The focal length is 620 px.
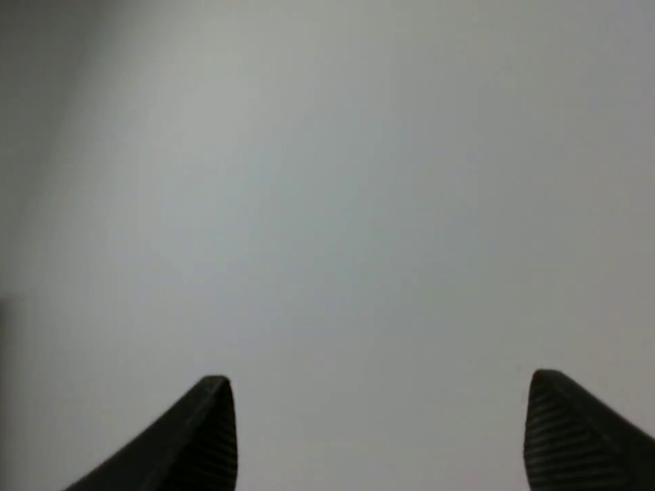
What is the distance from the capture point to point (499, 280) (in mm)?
351

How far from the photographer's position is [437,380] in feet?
1.137

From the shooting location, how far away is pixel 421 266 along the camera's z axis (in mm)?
368

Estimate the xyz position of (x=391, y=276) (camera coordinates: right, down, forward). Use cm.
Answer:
(3.9, 1.9, 37.3)

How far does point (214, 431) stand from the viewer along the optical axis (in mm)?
103

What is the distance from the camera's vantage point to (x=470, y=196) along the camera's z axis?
14.57 inches

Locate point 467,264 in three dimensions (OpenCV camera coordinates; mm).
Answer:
(82, 11, 360)

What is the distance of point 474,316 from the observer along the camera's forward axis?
350 millimetres

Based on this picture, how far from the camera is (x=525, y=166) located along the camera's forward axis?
36.4 cm

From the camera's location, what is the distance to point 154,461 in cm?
8.5

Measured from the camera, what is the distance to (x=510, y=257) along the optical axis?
353mm

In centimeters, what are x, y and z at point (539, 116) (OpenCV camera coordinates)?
(12.7, -7.7, 36.8)
